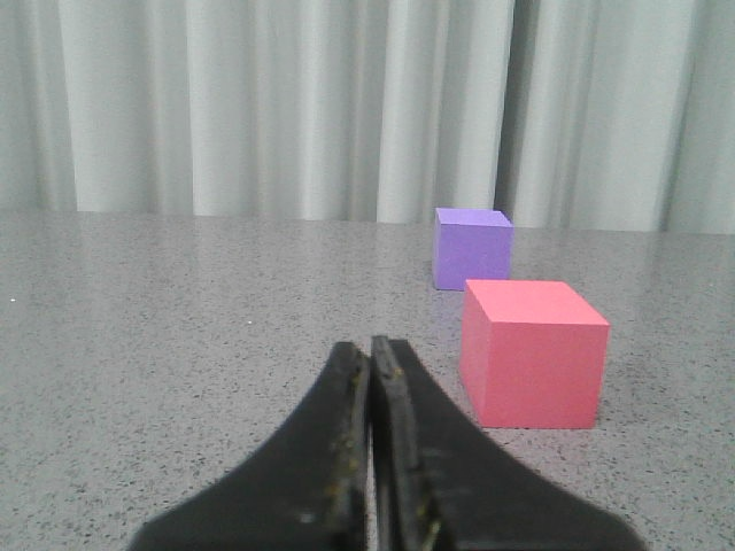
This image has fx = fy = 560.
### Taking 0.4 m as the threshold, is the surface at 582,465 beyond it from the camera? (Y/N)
N

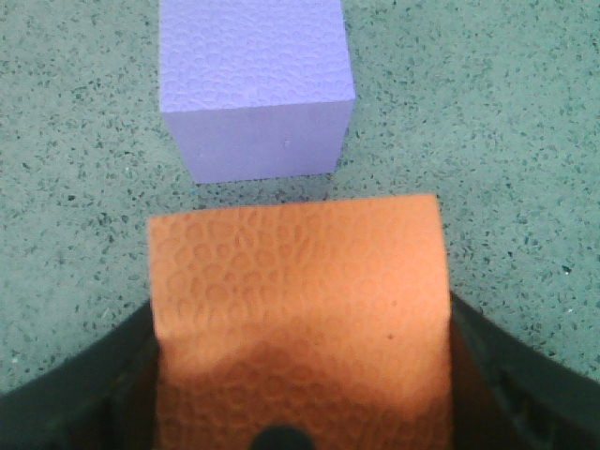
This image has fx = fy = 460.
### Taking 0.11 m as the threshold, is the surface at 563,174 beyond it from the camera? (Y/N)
Y

